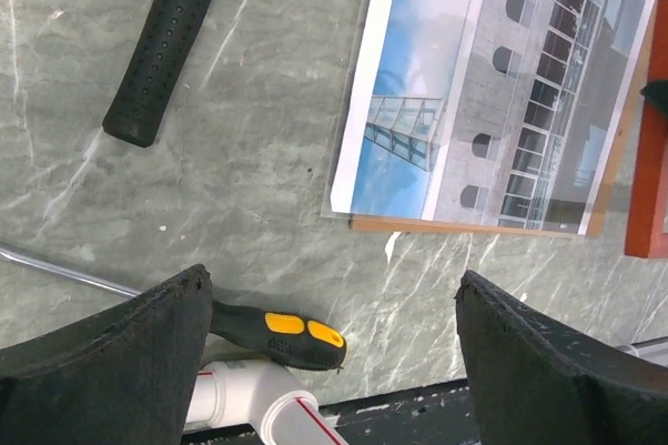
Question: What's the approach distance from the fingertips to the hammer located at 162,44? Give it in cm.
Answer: I'd say 9.8 cm.

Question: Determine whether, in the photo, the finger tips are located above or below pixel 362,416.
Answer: In the photo, the finger tips are above pixel 362,416.

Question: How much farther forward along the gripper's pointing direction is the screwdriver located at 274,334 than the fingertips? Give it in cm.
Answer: About 3.3 cm along the axis.

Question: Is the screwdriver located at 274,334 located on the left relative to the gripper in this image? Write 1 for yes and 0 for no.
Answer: 1

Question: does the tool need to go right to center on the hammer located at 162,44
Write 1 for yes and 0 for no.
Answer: 0

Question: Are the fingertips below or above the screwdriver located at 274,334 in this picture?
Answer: The fingertips appear above the screwdriver located at 274,334 in the picture.

